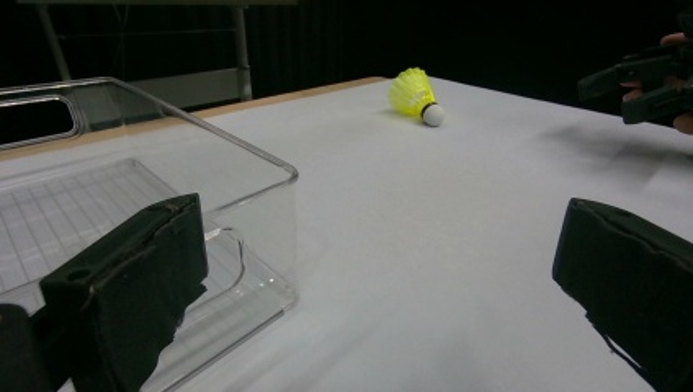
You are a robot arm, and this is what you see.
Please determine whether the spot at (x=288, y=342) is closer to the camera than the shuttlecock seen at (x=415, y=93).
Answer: yes
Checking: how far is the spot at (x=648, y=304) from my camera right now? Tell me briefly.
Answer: Maybe 66 millimetres.
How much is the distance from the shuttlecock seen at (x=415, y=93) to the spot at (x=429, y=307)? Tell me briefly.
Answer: Straight line: 333 millimetres.
